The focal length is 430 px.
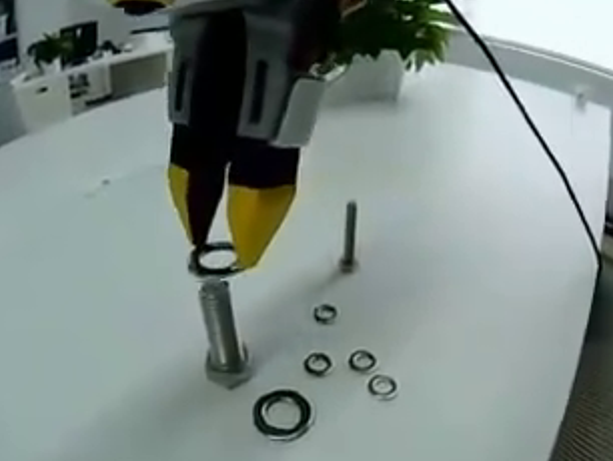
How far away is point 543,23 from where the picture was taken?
6.925 ft

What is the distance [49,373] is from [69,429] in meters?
0.059

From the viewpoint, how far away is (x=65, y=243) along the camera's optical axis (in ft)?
1.366

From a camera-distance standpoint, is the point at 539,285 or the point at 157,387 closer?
the point at 157,387

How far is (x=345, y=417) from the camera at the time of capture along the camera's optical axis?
232 mm

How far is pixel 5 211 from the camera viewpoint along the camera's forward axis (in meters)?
0.509

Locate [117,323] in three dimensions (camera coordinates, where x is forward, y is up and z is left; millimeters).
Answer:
(306, -68, 150)

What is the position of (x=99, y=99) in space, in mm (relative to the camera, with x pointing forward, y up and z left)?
(2543, 936, 1391)

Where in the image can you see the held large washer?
(215,261)

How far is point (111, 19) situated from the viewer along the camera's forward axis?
364.0cm

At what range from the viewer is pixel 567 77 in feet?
6.856

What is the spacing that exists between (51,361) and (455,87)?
1.329 metres

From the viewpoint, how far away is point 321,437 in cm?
22.0

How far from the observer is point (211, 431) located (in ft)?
0.730

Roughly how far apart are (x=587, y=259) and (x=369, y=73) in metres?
0.701

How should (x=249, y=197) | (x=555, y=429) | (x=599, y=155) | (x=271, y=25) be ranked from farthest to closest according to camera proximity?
(x=599, y=155) → (x=555, y=429) → (x=249, y=197) → (x=271, y=25)

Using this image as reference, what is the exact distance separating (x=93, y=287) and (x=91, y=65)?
2575 mm

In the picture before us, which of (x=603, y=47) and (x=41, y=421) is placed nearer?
(x=41, y=421)
